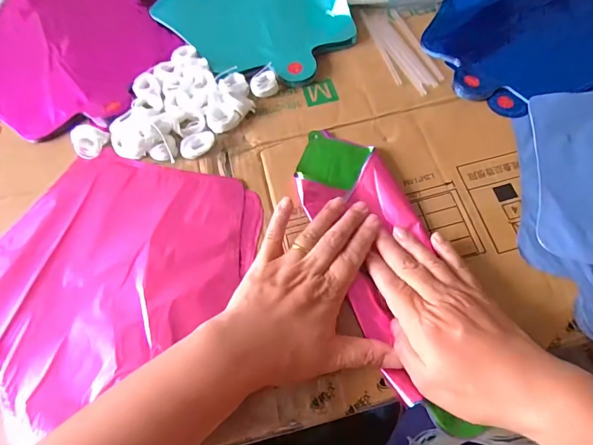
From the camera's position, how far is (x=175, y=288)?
0.33 m

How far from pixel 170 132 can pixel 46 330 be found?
202 mm

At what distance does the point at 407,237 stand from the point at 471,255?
60 mm

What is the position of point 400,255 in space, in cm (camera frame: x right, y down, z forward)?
(8.3, 2.6, 30.7)

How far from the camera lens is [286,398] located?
294 millimetres

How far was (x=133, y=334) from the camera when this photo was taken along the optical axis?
1.029 feet

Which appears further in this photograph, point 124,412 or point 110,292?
point 110,292

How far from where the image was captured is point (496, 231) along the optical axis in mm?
328

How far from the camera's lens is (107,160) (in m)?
0.40

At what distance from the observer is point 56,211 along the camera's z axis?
0.38 meters

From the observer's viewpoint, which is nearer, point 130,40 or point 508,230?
point 508,230

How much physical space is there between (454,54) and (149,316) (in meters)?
0.40

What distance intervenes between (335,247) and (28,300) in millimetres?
252

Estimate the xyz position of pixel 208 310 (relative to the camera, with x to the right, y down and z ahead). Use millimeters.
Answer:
(-69, 70, 323)

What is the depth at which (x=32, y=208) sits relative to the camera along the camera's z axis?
1.259 feet

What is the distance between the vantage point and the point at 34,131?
1.395ft

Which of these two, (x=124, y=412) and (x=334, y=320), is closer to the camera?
(x=124, y=412)

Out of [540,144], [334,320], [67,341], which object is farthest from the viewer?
[540,144]

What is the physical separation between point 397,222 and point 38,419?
0.994ft

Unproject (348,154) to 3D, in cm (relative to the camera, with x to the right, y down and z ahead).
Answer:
(5.1, -6.5, 37.3)

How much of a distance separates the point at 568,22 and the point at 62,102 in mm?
564

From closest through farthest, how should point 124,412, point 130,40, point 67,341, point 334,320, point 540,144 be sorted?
point 124,412 → point 334,320 → point 67,341 → point 540,144 → point 130,40

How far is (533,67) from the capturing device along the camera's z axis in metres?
0.40
